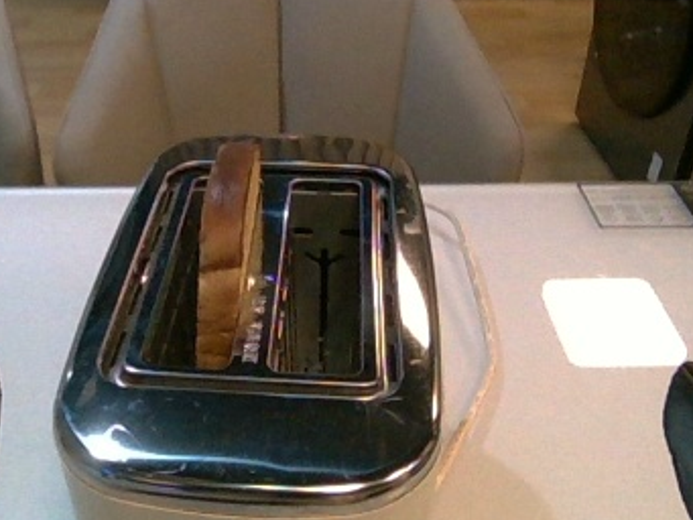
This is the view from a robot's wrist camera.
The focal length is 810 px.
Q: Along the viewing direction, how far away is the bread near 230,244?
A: 13.5 inches
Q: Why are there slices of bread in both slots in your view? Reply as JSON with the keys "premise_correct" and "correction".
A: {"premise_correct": false, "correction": "Only the left slot has bread in it; the right slot is empty."}
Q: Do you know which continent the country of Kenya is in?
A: Kenya is in Africa.
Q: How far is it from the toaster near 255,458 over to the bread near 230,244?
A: 3.8 inches
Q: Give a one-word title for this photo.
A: Breakfast
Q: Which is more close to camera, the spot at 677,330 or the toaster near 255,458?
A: The toaster near 255,458
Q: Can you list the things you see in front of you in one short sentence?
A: I see a shiny toaster with a slice of bread in it, a cord, a white table, chairs and a flat card-like item.
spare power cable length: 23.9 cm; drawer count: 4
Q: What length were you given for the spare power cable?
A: The spare power cable is 23.9 cm long.
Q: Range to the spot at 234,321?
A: 13.6 inches
